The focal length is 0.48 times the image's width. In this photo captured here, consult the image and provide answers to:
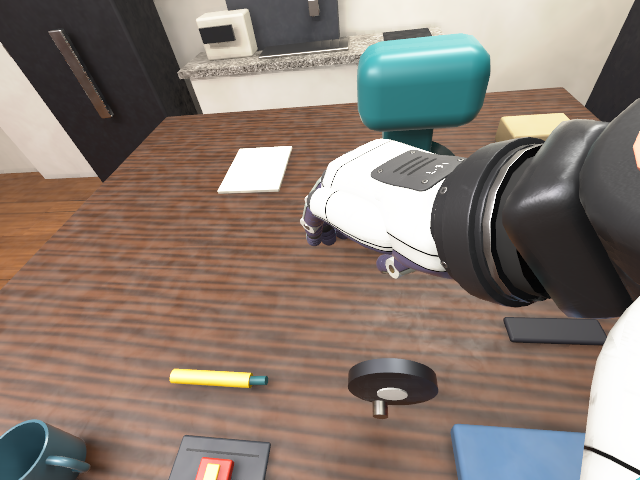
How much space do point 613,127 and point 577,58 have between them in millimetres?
2780

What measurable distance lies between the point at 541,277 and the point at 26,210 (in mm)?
3672

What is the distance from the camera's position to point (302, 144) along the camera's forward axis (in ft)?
3.852

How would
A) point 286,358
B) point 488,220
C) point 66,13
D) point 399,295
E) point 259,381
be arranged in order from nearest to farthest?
point 488,220, point 259,381, point 286,358, point 399,295, point 66,13

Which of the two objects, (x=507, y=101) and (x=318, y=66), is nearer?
(x=507, y=101)

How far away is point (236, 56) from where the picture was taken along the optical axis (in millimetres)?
1997

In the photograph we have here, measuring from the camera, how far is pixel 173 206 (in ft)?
3.261

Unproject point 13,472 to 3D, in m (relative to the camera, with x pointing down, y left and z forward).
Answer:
(0.353, 0.466, 0.484)

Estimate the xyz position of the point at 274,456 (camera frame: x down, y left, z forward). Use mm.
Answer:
(336, 71, 495)

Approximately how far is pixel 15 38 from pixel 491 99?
251.4 centimetres

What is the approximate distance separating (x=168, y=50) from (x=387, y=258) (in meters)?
2.428

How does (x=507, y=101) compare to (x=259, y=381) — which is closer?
(x=259, y=381)

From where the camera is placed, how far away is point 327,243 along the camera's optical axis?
272 mm

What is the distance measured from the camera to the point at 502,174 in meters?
0.108

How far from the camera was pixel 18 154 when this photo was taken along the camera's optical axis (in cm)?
306.3

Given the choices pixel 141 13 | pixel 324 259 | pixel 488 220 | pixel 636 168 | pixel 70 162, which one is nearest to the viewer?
pixel 636 168

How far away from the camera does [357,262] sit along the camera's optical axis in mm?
749

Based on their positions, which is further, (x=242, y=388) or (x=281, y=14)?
(x=281, y=14)

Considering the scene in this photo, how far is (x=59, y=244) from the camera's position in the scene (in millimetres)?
927

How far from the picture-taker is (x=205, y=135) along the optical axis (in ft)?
4.338

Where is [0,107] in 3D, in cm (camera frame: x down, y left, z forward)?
(-106.5, 256.8, 256.2)

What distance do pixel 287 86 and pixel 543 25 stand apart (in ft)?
5.283

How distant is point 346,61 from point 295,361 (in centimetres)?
175.7
